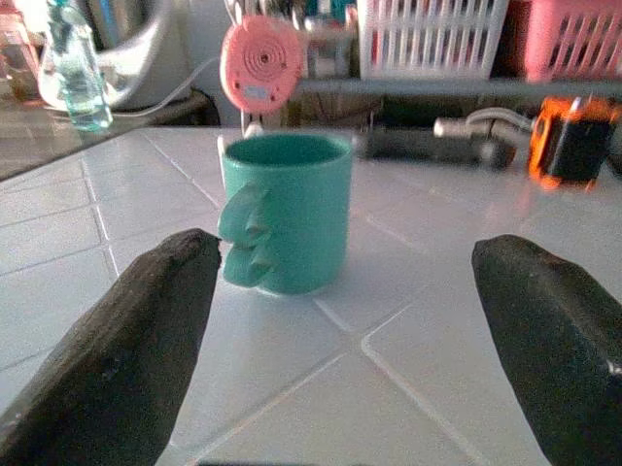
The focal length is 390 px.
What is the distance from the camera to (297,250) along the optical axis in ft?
0.786

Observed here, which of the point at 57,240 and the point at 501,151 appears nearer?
the point at 57,240

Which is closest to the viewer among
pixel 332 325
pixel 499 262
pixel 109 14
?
pixel 499 262

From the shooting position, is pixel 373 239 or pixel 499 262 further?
pixel 373 239

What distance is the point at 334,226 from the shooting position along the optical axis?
0.246m

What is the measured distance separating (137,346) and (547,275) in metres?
0.073

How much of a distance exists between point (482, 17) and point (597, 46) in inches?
6.98

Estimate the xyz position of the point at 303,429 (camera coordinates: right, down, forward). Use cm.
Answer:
(-0.4, 9.0, 17.7)

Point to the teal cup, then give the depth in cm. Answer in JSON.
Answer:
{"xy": [284, 211], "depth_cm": 22.3}

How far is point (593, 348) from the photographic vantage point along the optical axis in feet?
0.197

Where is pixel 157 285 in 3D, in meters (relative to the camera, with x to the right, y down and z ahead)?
(-0.027, 0.010, 0.070)

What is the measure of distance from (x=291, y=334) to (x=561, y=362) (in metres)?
0.179

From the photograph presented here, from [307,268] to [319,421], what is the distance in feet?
0.307

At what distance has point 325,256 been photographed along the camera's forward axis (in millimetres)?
251

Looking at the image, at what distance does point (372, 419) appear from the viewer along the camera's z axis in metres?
0.182

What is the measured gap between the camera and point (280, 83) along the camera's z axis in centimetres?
66.4

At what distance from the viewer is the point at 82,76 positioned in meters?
0.691

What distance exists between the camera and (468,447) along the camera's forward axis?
6.70 inches
